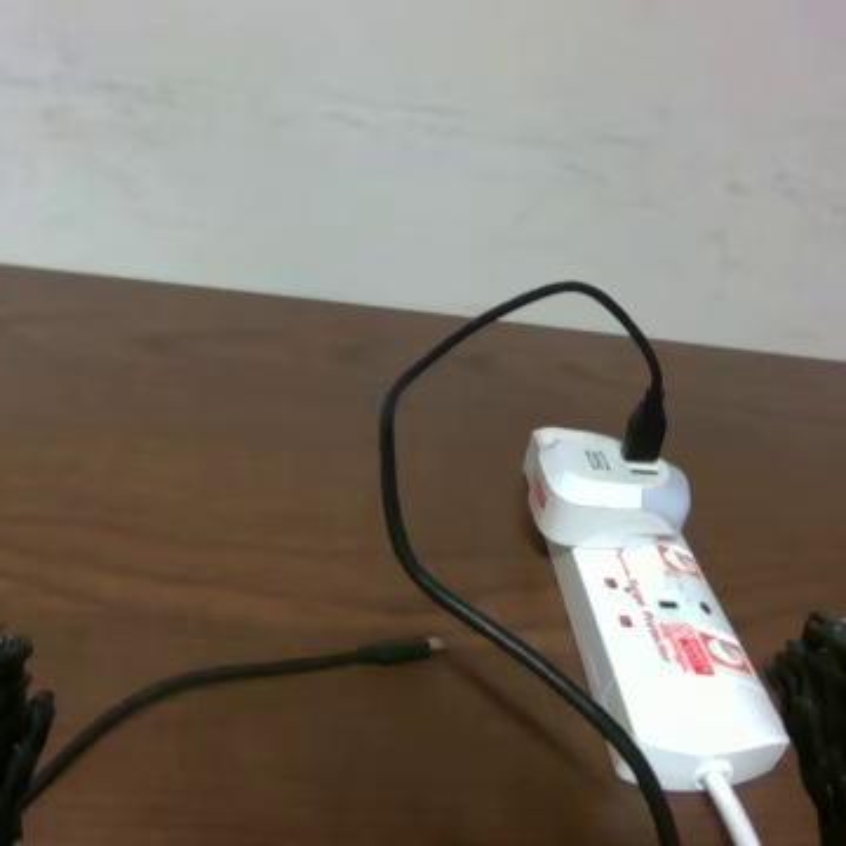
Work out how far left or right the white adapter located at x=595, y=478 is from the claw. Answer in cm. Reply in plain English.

With respect to the gripper tips, the lateral displacement of the white adapter located at x=595, y=478 is 9 cm to the right.

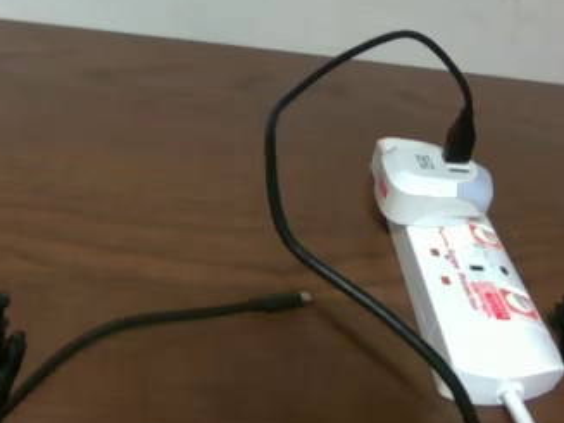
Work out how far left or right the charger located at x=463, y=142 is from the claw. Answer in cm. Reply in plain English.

With respect to the gripper tips, the lateral displacement of the charger located at x=463, y=142 is 12 cm to the right.

